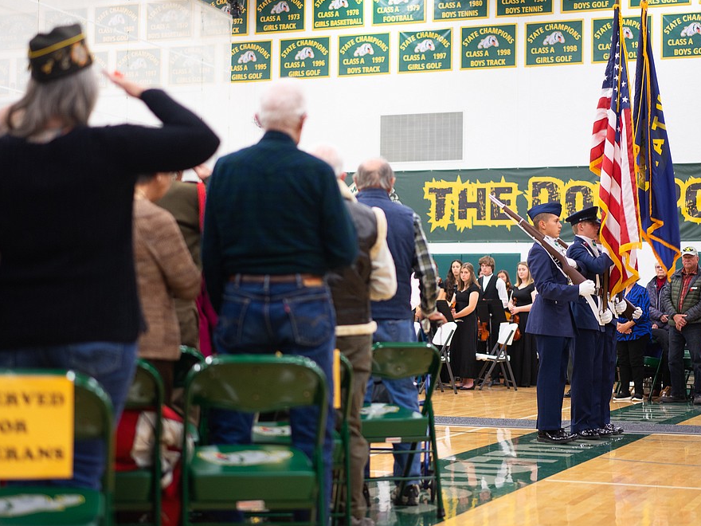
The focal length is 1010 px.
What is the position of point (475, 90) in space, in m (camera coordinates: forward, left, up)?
(16.35, -2.03, 2.79)

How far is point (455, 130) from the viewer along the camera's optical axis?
16.4m

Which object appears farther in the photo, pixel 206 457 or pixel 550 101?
pixel 550 101

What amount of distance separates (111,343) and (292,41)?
1572 cm

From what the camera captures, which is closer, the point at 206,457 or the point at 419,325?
the point at 206,457

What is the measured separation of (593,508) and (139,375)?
118 inches

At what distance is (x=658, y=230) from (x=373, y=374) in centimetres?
540

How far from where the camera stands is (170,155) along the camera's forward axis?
7.63ft

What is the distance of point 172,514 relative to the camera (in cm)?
310

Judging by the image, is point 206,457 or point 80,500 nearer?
point 80,500

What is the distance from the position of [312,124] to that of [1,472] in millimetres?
15673

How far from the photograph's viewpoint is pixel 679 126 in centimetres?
1535

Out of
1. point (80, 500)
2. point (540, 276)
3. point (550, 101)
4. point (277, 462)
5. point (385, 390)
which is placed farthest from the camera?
point (550, 101)

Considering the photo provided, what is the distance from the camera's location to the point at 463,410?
9923 millimetres

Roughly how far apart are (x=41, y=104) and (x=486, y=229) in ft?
46.1

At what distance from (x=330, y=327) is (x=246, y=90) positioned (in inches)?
594

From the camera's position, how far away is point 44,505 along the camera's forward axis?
2260 millimetres

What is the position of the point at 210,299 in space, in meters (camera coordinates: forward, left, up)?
(3.33, 0.46, -0.12)

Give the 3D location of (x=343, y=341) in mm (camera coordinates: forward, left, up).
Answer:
(3980, 27, -310)

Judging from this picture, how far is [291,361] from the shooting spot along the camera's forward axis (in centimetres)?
278

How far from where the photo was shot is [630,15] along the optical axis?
15.4 m

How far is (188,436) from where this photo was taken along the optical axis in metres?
3.01

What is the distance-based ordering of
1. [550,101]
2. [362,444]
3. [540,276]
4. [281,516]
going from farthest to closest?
1. [550,101]
2. [540,276]
3. [362,444]
4. [281,516]
